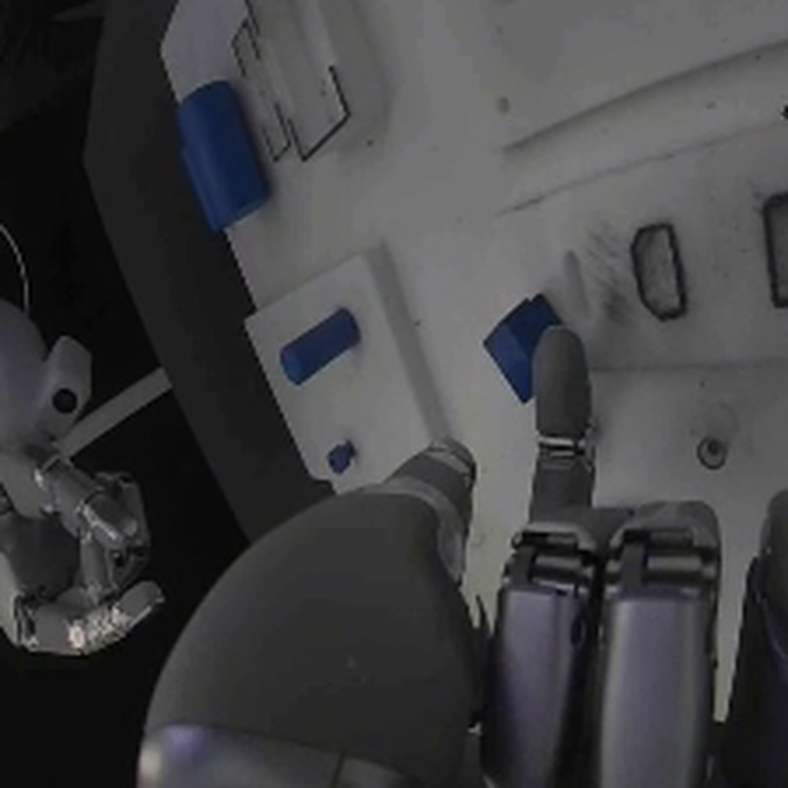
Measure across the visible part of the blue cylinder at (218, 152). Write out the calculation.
Real span ≈ 6.2 cm
Edges: (198, 90), (241, 220)
Span in the image = √((241 − 198)² + (220 − 90)²) = 137 px
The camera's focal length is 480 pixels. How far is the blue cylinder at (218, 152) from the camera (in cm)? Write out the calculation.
Distance = focal length × real span / span in the image = 480 × 6.2 / 137 = 21.7 cm
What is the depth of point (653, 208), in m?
0.120
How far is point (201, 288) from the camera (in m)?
0.377
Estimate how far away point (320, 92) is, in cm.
15.9
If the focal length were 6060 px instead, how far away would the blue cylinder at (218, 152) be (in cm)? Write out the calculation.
Distance = focal length × real span / span in the image = 6060 × 6.2 / 137 = 274.2 cm
